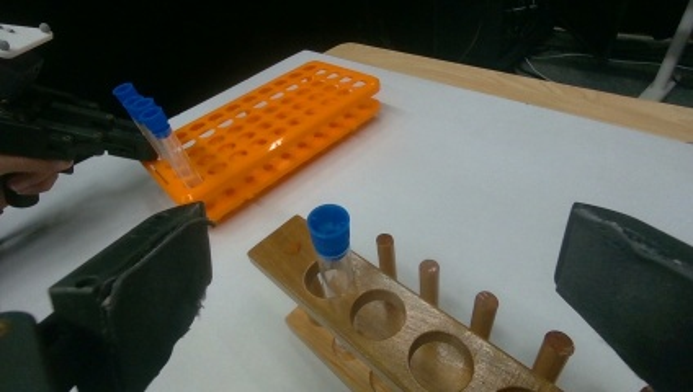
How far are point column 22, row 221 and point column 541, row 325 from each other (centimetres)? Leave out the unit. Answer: 51.3
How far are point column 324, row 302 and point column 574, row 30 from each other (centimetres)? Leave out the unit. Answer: 199.1
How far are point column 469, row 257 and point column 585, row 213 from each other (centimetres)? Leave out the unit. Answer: 19.3
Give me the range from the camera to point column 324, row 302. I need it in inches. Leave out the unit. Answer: 6.1
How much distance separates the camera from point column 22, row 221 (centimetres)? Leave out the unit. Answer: 39.2
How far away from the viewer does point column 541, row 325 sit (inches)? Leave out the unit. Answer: 8.4
